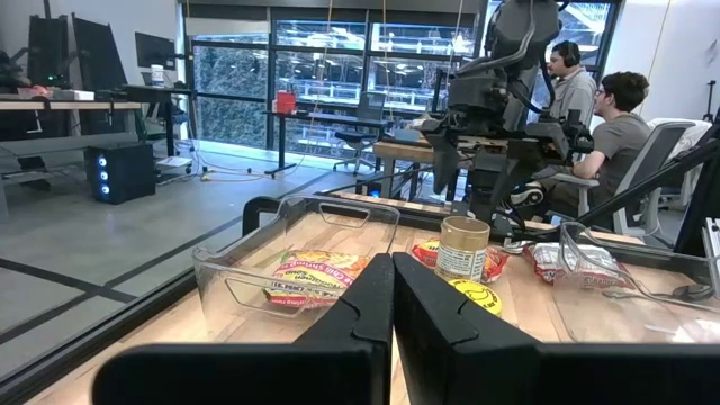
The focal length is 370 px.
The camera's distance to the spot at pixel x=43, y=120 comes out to 286 cm.
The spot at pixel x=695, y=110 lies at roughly 367 cm from the camera.
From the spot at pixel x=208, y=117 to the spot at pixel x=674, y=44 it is 561 cm.
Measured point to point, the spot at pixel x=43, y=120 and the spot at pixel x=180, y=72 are 128 cm apart.
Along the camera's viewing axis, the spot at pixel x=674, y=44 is 363 cm out.
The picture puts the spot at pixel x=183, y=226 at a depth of 290 cm.
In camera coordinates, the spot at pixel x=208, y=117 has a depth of 525 cm.
